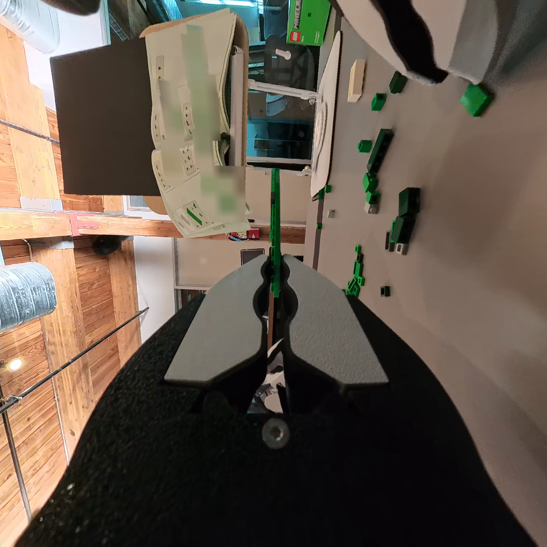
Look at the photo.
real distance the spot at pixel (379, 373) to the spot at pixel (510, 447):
7.0 centimetres
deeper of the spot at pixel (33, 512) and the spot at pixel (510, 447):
The spot at pixel (33, 512)
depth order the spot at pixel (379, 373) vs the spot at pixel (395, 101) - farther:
The spot at pixel (395, 101)
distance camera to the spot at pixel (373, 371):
6.7 centimetres
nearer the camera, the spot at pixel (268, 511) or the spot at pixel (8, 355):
The spot at pixel (268, 511)
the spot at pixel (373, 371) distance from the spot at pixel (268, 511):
4.2 centimetres
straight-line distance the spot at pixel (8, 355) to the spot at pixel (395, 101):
377.1 centimetres
